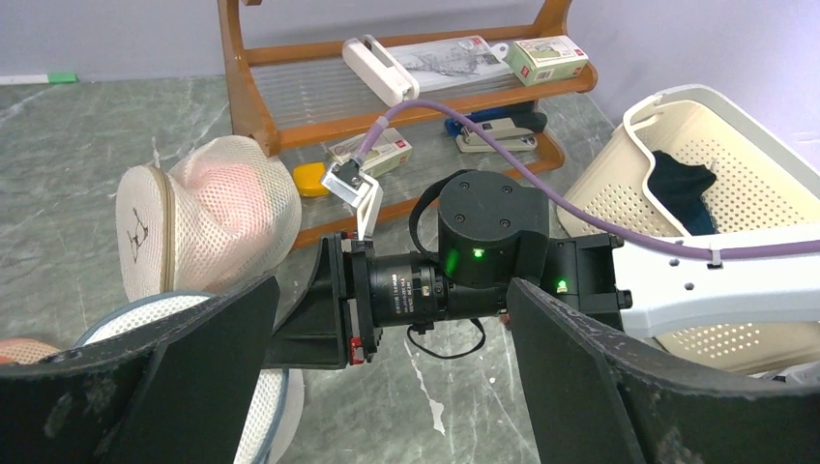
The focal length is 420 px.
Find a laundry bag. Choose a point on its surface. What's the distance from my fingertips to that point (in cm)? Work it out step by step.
Where the fingertips would meet: pixel (391, 283), depth ≈ 14.9 cm
Laundry bag: pixel (209, 215), depth ≈ 37.6 cm
Forward = object depth - fingertip depth = 37.6 - 14.9 = 22.7 cm
Right of the fingertips ≈ -17.4 cm
Down from the fingertips ≈ -3.5 cm
Straight-line distance = √(forward² + right² + down²) = √(22.7² + (-17.4)² + (-3.5)²) = 28.8 cm
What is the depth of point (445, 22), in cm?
74.9
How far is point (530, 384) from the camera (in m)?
0.120
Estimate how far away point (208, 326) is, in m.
0.099
